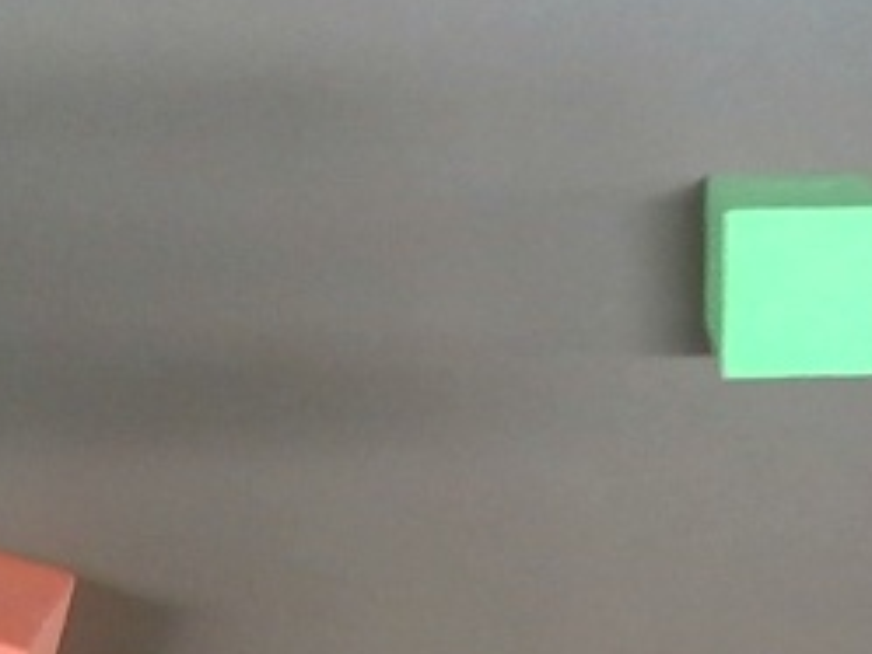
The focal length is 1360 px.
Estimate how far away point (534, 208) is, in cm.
51.1
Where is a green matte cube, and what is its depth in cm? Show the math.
Pixel: (807, 246)
Opposite edges: (803, 176), (803, 375)
Size in pixels = 375 − 176 = 199 px
Actual size ≈ 7.3 cm
Depth = focal length × actual size / size in pixels = 1360 × 7.3 / 199 = 49.9 cm
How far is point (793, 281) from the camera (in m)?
0.469
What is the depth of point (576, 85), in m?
0.496
